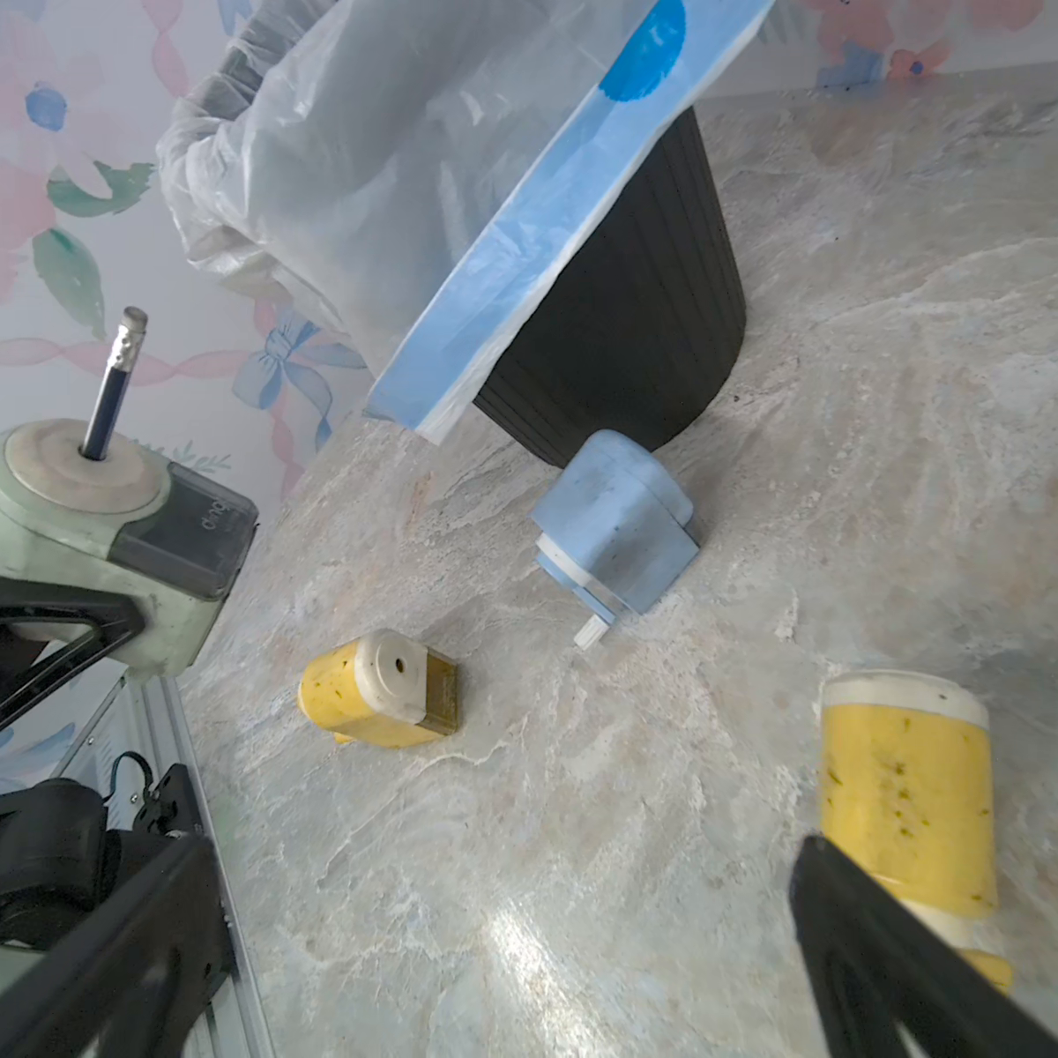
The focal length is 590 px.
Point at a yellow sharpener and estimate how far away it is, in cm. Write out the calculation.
Location: (376, 692)
Edge pixels: (299, 688), (456, 688)
Size in the image = 456 - 299 = 157 px
Real size: about 9.7 cm
Depth = focal length * real size / size in the image = 590 * 9.7 / 157 = 36.5 cm
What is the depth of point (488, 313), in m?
0.241
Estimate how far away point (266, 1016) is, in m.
0.382
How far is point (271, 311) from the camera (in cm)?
64.8
